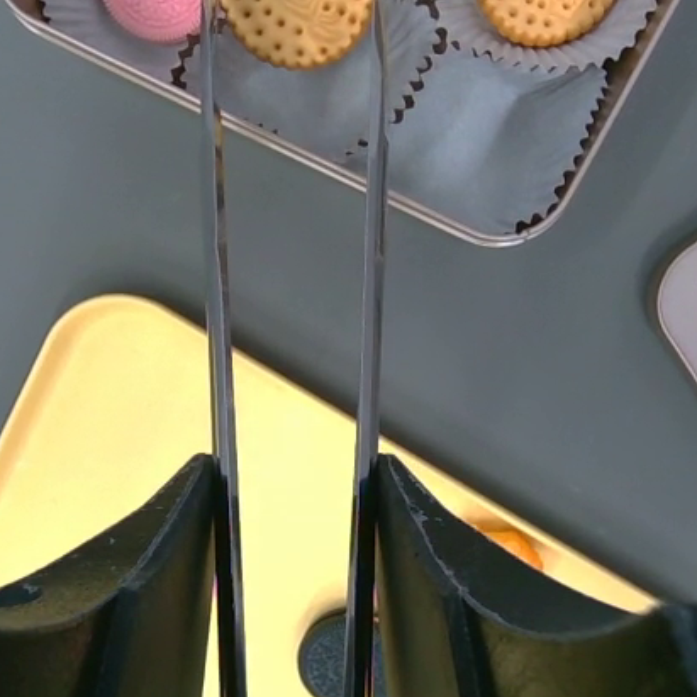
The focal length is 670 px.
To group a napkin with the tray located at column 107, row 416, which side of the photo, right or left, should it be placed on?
left
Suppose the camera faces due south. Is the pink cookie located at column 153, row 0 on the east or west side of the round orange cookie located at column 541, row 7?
east
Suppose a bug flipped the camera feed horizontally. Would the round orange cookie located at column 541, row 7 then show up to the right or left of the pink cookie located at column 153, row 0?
left
